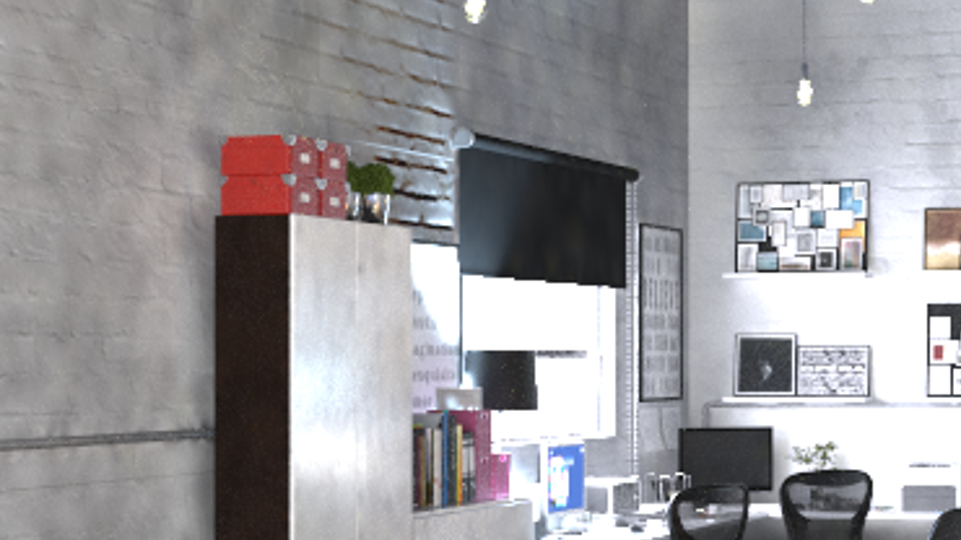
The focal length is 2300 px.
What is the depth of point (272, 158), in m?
7.53
